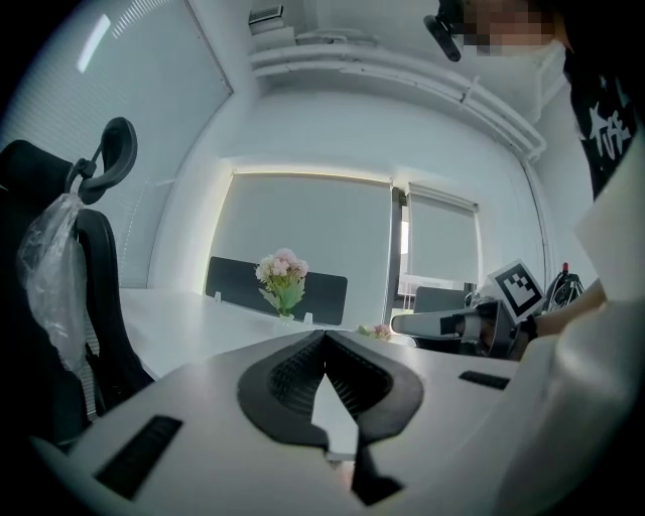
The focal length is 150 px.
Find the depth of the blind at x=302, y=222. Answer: 0.930 m, roughly.
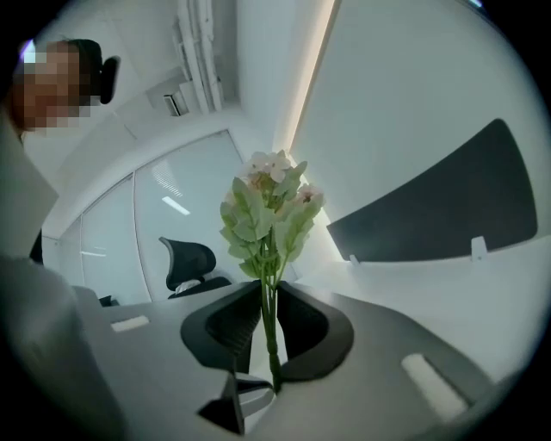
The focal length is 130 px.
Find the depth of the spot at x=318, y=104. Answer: 0.545 m, roughly.
